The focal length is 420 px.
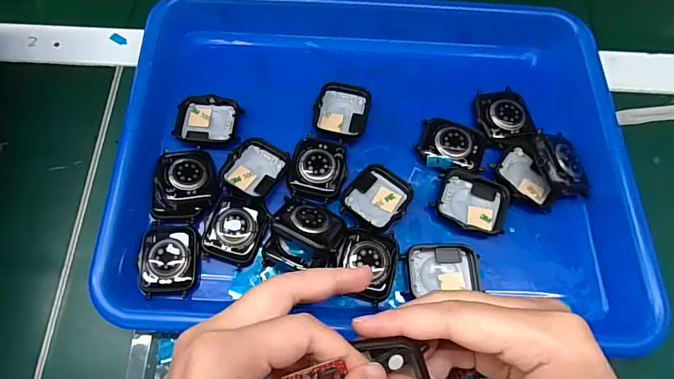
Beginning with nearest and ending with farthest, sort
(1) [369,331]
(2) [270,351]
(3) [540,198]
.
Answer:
(2) [270,351], (1) [369,331], (3) [540,198]

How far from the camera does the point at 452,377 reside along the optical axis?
242 millimetres

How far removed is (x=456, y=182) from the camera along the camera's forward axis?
0.293 m

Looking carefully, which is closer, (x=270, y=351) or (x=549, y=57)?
(x=270, y=351)

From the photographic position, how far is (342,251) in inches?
10.37

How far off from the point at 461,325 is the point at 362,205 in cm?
11.5

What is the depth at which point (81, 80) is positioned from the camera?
47.4 cm

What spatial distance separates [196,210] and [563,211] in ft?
0.804

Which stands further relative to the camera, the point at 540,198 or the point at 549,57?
the point at 549,57

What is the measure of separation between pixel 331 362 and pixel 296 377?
0.052ft

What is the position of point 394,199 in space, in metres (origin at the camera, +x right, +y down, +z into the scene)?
(0.037, 0.007, 0.286)

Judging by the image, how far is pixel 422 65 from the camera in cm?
33.8

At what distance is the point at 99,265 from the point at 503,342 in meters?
0.212

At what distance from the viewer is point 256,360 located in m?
0.151

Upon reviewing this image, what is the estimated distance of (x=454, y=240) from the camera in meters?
0.283

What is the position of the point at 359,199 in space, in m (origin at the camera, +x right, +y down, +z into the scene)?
(0.013, 0.007, 0.281)

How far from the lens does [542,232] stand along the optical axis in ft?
0.955

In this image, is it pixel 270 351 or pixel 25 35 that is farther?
pixel 25 35

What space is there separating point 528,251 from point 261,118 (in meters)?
0.200

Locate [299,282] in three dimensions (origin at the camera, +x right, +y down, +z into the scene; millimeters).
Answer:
(-18, 43, 193)

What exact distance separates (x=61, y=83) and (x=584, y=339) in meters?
0.529

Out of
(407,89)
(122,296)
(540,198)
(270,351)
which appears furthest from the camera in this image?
(407,89)

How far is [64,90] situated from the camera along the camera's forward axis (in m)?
0.455
